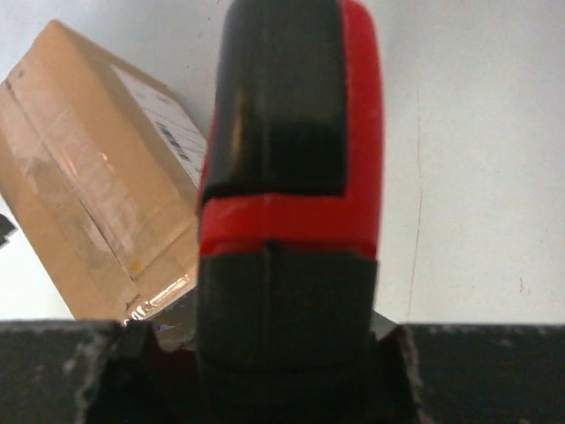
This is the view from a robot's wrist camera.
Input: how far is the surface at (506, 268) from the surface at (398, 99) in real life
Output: 13.9cm
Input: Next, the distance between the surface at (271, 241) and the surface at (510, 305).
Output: 26.4cm
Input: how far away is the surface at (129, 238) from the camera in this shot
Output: 19.6cm
